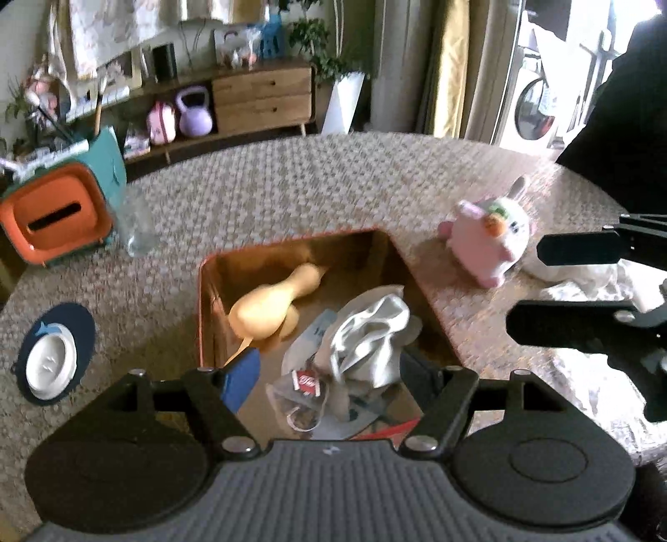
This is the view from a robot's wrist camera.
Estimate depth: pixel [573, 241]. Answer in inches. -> About 5.7 in.
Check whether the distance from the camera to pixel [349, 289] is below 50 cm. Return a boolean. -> True
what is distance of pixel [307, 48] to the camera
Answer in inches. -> Approximately 53.0 in.
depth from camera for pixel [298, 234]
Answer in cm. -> That's 38.8 cm.
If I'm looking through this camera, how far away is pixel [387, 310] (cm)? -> About 24.2 cm.
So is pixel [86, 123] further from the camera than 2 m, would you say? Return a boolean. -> False
